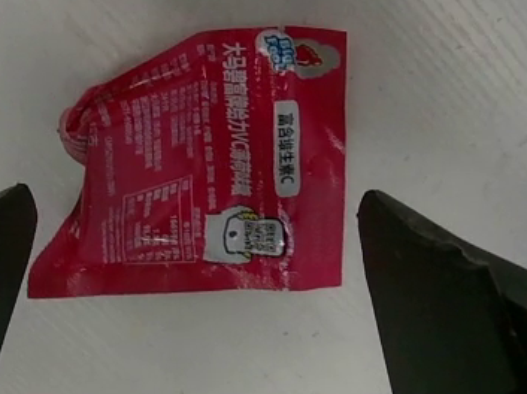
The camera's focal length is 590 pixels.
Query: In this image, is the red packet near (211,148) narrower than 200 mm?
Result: yes
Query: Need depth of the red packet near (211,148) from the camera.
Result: around 182 mm
